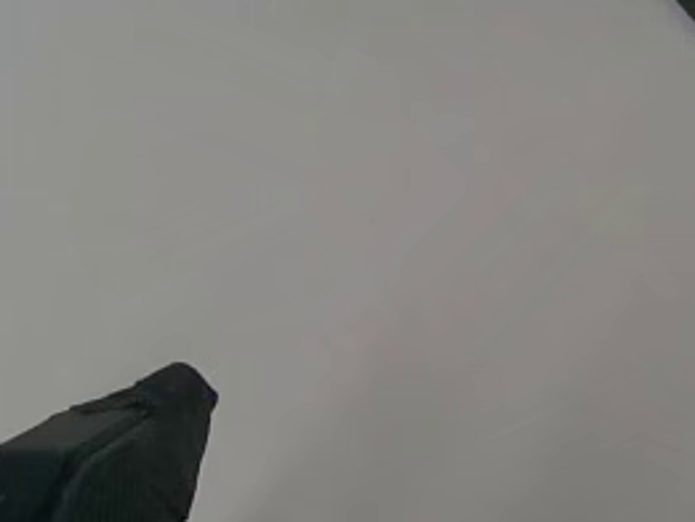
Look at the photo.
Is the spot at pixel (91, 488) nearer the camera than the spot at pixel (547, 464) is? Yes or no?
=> Yes.
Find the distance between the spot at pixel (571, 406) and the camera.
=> The depth is 19.5 centimeters.
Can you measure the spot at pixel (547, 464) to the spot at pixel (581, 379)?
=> I get 2.0 centimeters.
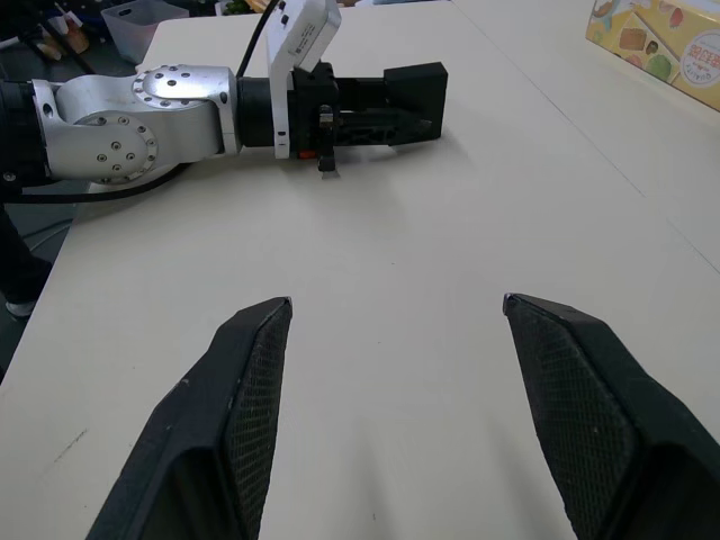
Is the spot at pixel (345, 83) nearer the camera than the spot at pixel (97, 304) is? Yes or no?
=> No.
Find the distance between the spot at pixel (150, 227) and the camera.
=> The depth is 30.7 centimeters.
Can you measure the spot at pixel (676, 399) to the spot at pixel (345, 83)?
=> I get 30.3 centimeters.
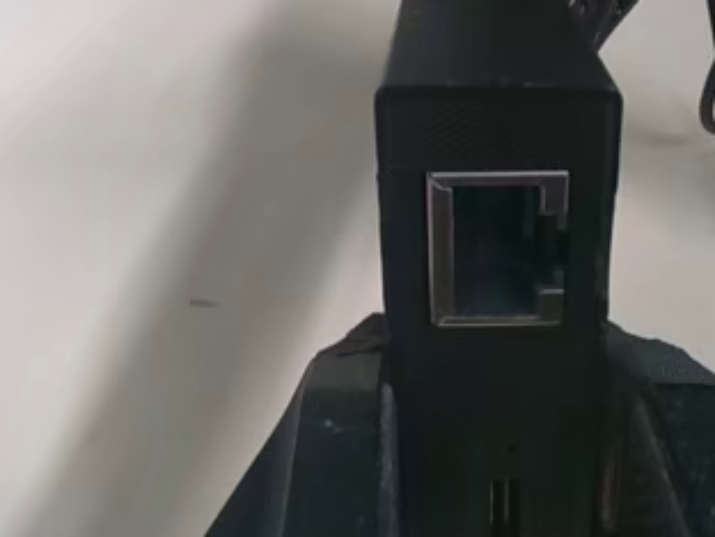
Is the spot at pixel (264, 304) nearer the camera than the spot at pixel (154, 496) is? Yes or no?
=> No.
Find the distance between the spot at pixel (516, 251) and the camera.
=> The depth is 7.8 centimeters.
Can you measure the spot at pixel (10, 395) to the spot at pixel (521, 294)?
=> I get 14.7 centimeters.
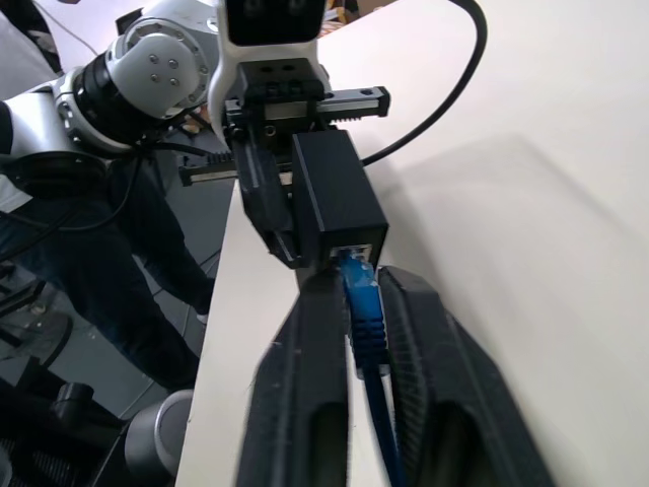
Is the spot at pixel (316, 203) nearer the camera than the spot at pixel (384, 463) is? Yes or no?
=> No.
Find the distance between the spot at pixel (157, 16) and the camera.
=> The depth is 22.1 centimeters.
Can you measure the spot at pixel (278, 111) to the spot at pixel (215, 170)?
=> I get 4.7 centimeters.
